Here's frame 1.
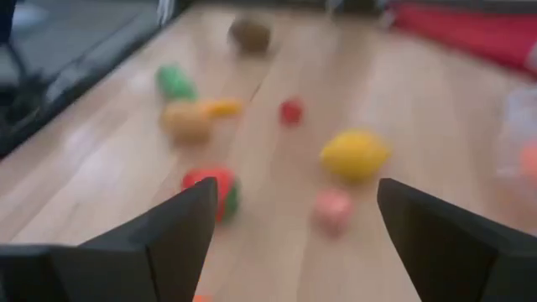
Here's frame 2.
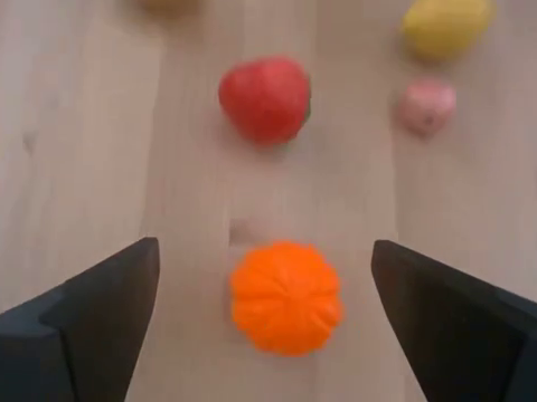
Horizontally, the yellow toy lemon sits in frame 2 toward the right.
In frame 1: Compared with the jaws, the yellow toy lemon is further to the right in the image.
